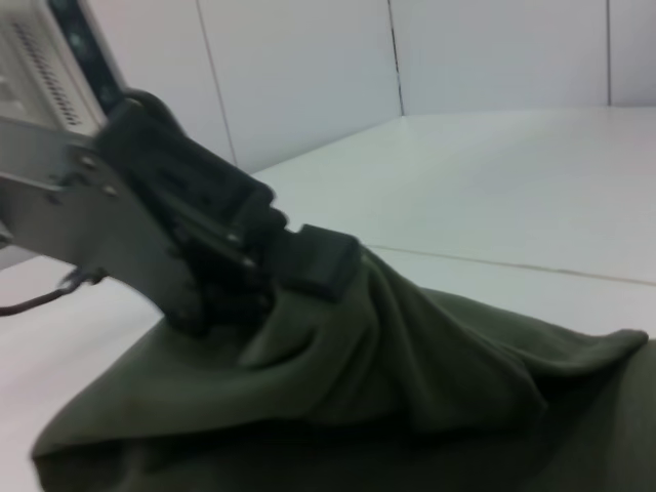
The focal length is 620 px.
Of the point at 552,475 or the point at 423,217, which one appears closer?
the point at 552,475

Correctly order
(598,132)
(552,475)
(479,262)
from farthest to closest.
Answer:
(598,132) > (479,262) > (552,475)

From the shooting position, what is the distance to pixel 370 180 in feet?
2.732

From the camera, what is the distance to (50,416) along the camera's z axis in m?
0.402

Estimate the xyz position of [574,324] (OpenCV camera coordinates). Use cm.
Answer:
(15.2, 4.9, 39.6)

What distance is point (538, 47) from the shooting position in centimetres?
102.4

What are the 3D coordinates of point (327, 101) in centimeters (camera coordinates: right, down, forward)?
(-1.2, -25.8, 110.7)

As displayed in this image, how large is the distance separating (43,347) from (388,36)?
89.2cm

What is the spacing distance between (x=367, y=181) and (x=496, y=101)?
40.8cm

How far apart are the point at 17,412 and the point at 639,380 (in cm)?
37.9

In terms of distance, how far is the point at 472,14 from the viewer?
3.524ft

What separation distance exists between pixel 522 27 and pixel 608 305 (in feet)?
2.447

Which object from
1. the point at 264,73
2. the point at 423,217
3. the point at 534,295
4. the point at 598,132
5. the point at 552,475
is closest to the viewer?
the point at 552,475

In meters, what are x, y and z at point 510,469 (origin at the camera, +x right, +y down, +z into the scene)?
(0.081, 0.103, 0.288)

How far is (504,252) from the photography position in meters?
0.525

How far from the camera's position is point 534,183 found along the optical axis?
0.691 meters

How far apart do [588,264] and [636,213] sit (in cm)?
11.7

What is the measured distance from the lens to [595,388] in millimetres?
320

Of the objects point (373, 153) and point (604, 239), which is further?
point (373, 153)

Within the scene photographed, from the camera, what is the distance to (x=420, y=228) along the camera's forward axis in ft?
2.034

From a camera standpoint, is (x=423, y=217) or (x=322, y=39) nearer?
(x=423, y=217)

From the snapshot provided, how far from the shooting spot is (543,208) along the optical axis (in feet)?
2.000

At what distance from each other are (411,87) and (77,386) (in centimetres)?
92.8
